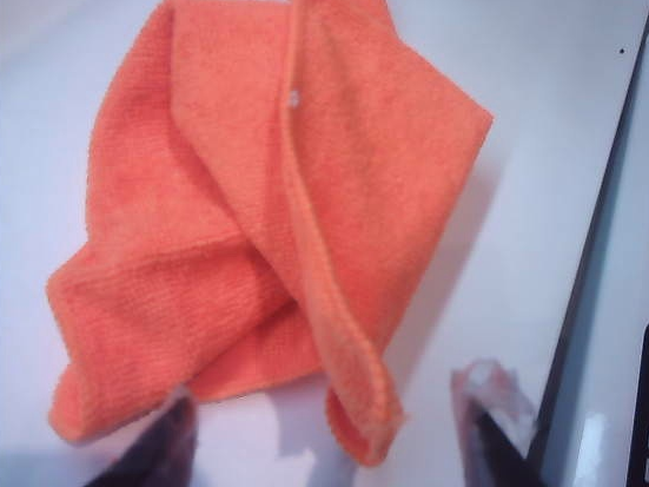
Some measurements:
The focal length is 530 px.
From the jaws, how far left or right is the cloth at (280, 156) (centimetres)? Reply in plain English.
Roughly 2.2 cm left for the cloth at (280, 156).
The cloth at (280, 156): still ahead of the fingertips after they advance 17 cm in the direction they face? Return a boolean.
false
